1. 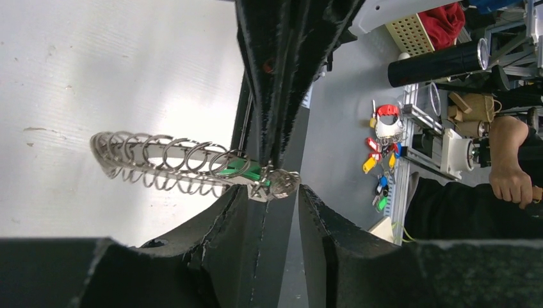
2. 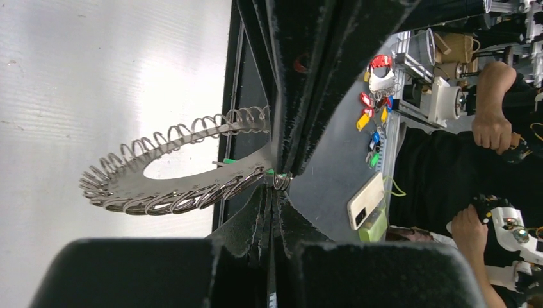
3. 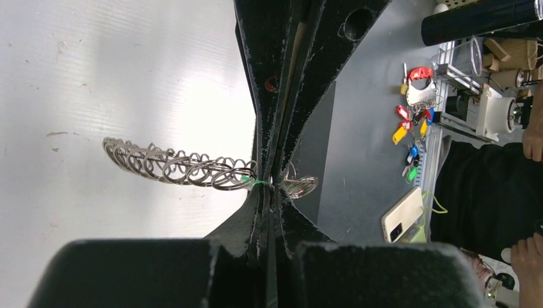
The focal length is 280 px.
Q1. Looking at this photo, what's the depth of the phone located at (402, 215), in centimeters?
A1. roughly 66.4 cm

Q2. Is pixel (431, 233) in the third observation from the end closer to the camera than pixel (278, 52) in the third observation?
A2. no

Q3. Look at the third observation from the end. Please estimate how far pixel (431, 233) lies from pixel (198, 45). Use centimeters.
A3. roughly 95.0 cm

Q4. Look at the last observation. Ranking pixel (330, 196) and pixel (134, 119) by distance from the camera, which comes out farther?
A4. pixel (330, 196)

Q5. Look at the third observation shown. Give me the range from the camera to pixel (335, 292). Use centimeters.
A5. roughly 3.0 cm

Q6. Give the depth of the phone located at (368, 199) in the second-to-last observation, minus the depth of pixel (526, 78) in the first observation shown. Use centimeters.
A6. -241.1 cm

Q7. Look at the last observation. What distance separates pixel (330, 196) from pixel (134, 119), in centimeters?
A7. roughly 35.6 cm

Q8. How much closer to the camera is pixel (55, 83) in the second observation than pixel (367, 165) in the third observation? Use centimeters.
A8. 32.8 cm

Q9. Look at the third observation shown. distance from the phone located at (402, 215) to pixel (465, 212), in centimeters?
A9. roughly 41.1 cm

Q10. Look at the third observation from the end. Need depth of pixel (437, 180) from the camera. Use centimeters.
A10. roughly 105.8 cm

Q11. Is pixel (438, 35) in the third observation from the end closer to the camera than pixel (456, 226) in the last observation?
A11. yes

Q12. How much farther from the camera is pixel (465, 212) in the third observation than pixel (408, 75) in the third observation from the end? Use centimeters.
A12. 19.6 cm

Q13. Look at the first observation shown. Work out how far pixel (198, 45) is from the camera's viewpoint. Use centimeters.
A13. roughly 40.0 cm

